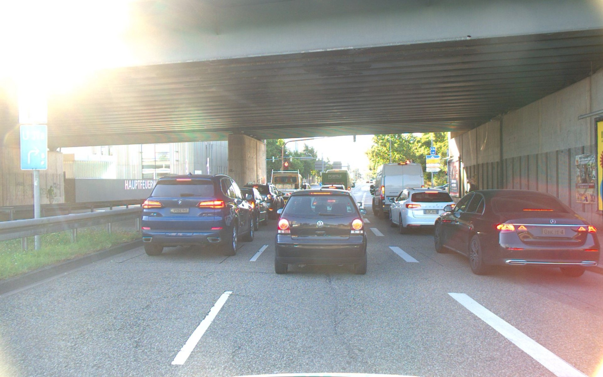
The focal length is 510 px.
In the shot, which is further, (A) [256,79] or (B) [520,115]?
(B) [520,115]

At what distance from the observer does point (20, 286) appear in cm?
761

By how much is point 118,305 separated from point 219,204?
13.9 ft

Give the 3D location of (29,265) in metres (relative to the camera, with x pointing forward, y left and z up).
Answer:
(8.38, 4.58, -1.26)

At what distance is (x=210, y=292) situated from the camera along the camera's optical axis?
730cm

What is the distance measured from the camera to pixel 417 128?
118 feet

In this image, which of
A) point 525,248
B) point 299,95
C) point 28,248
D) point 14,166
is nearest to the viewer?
point 525,248

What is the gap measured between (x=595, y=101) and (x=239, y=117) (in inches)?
692

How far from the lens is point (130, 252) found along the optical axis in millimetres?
11892

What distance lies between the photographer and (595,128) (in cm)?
1544

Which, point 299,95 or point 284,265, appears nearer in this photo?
point 284,265

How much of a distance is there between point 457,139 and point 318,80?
69.8 ft

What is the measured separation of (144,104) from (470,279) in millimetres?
17943

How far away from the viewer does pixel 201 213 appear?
10.4 metres

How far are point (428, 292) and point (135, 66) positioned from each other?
11726 mm

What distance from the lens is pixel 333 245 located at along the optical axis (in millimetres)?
8430

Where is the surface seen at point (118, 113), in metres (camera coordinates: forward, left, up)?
(25.01, 9.28, 3.40)

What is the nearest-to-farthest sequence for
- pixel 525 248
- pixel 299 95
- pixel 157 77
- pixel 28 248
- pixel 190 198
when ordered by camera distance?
pixel 525 248 < pixel 190 198 < pixel 28 248 < pixel 157 77 < pixel 299 95

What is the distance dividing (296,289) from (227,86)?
12.8 metres

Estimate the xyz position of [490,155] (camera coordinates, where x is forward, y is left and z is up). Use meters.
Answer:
(27.81, -10.08, 1.58)

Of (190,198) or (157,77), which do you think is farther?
(157,77)

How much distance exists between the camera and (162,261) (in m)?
10.3

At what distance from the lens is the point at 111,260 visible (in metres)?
10.5
